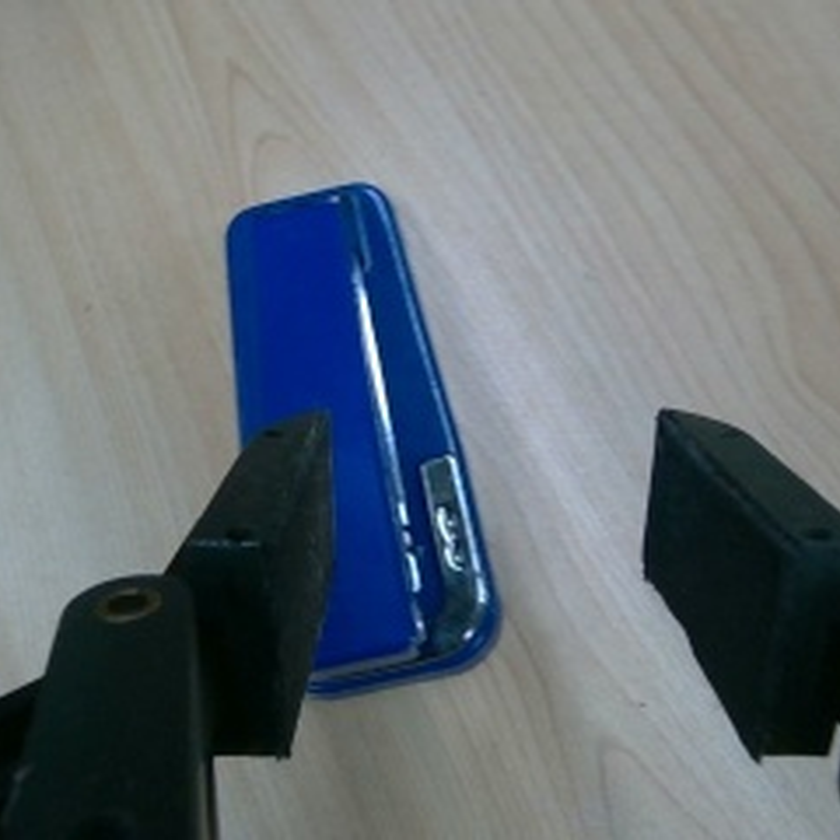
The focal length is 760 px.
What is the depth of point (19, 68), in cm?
25.1
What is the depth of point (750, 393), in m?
0.20
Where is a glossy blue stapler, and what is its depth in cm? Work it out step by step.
Position in the image: (323, 309)
Edges: (288, 201), (413, 675)
Span in pixels = √((413 − 288)² + (675 − 201)²) = 490 px
True span ≈ 12.7 cm
Distance = focal length × true span / span in pixels = 760 × 12.7 / 490 = 19.7 cm
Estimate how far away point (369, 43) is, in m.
0.24
